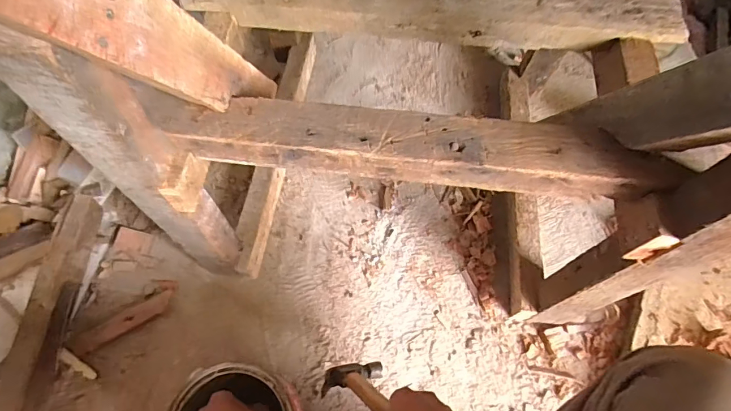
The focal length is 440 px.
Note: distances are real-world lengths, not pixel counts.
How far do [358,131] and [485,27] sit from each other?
20.8 cm

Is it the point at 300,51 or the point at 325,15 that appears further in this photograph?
the point at 300,51

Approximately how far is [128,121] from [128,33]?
3.97 inches

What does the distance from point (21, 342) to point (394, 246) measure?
0.578 metres

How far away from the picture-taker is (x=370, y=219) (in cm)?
78.6

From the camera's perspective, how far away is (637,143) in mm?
391

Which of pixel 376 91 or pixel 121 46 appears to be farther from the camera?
pixel 376 91

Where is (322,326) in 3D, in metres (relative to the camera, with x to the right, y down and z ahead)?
(-0.070, 0.194, 0.701)

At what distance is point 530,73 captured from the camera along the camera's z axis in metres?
0.851

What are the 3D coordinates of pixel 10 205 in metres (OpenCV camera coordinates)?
(-0.621, 0.001, 0.734)

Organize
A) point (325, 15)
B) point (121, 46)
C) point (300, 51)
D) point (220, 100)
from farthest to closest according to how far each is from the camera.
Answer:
point (300, 51)
point (325, 15)
point (220, 100)
point (121, 46)

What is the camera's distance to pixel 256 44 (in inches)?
38.36

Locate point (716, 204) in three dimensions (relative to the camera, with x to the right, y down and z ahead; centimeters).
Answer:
(27.3, -0.1, 35.6)

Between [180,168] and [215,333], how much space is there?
349 millimetres

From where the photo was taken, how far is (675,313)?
0.704 meters

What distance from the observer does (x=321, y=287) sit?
0.730 m

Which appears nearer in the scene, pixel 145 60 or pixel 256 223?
pixel 145 60

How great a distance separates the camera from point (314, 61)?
0.930 meters

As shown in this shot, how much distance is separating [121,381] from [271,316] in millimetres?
240

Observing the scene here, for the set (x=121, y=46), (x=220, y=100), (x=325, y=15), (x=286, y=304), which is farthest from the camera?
(x=286, y=304)

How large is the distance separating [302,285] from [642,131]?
523mm

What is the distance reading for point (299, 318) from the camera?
2.297 feet

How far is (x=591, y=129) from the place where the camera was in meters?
0.452
